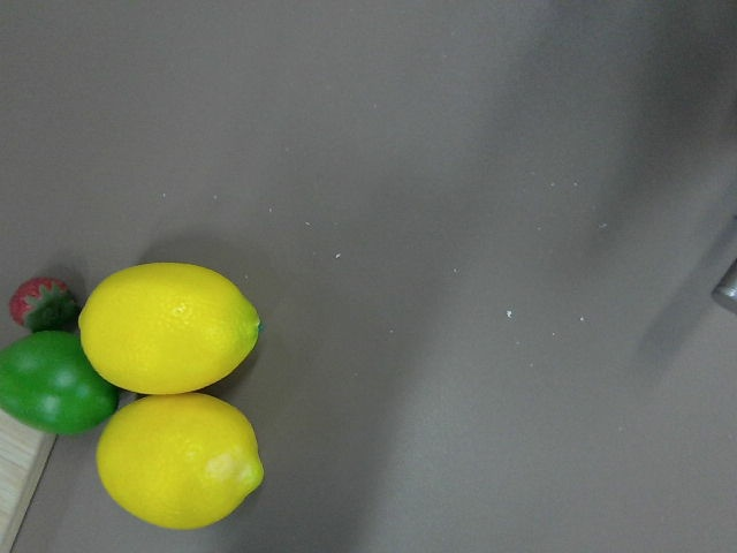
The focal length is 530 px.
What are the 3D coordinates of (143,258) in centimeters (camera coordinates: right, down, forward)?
(-13.2, -0.9, 31.0)

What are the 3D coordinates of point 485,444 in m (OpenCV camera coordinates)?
(0.063, 0.092, 0.290)

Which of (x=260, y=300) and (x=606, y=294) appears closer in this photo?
(x=606, y=294)

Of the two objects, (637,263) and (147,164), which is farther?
(147,164)

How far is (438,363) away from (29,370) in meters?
0.21

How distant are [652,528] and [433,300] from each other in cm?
16.6

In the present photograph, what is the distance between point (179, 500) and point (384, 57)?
246 mm

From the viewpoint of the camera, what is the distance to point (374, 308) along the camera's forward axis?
0.29 meters

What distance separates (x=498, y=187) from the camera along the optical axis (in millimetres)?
281

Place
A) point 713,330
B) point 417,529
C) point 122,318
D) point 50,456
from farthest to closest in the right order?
point 50,456 > point 417,529 > point 713,330 > point 122,318

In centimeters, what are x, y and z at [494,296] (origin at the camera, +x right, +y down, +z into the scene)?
(6.7, 1.2, 28.4)

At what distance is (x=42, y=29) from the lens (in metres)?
0.31

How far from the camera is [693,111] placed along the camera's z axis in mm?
266

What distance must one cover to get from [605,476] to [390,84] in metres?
0.24

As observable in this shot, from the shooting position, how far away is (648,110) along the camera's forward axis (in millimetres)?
268

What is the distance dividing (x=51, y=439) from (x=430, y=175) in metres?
0.27

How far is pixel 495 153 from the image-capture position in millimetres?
280

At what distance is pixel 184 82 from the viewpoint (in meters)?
0.30

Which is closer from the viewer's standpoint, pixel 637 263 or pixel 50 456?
pixel 637 263

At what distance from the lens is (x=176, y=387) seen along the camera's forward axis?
26.2 centimetres

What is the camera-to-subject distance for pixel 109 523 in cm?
32.4

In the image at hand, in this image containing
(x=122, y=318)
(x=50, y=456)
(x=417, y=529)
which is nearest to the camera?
(x=122, y=318)

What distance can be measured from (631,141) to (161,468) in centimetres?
28.1
